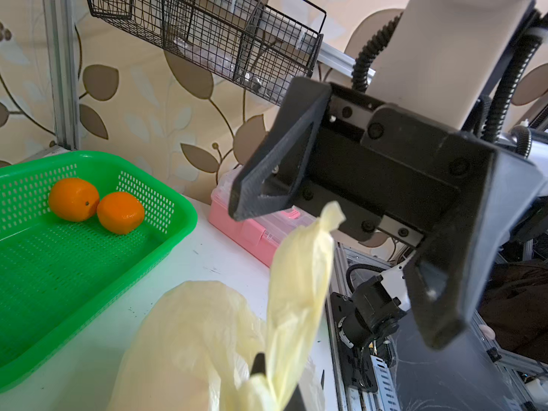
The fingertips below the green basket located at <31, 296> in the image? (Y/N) Y
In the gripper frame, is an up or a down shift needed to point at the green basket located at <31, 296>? down
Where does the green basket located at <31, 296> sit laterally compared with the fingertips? left 34.7 cm
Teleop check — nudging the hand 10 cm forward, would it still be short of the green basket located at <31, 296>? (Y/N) Y
